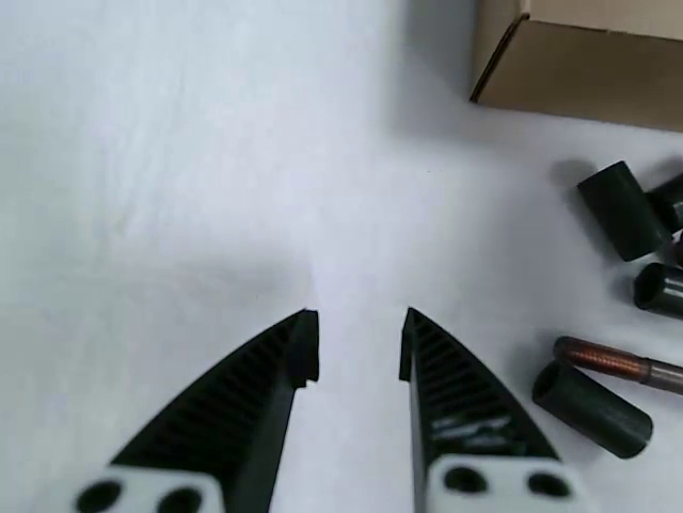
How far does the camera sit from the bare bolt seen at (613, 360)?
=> 17.4 cm.
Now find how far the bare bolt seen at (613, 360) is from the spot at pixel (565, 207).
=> 6.1 cm.
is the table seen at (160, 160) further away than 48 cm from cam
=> No.
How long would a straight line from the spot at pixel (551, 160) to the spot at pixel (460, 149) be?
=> 3.7 cm.
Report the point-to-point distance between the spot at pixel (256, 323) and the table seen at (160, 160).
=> 7.6 cm.
